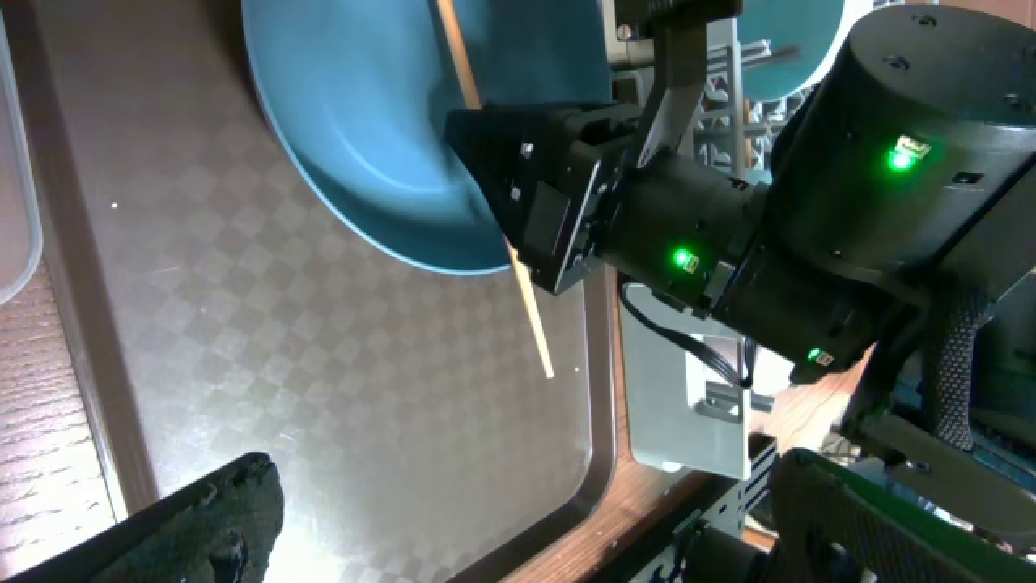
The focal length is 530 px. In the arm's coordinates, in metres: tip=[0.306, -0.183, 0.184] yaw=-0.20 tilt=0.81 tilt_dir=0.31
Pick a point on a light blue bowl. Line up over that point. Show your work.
Light blue bowl: at (353, 78)
Where the gripper would land: (233, 333)
Offset right in the image ≈ 0.057 m
Offset up in the image ≈ 0.122 m
Image right, in the arm's axes = (cos(yaw), sin(yaw)) = (cos(-0.20), sin(-0.20)) = (0.980, -0.199)
Image up, in the arm's axes = (-sin(yaw), cos(yaw)) = (0.199, 0.980)
Move = offset right × image right + offset up × image up = 0.057 × (0.980, -0.199) + 0.122 × (0.199, 0.980) = (0.080, 0.108) m
Target = tip + move = (0.306, -0.183) + (0.080, 0.108) = (0.386, -0.075) m
Distance to move = √(0.080² + 0.108²) = 0.134 m
Lined up before moving (within 0.02 m)? 0.134 ≥ 0.02, so no
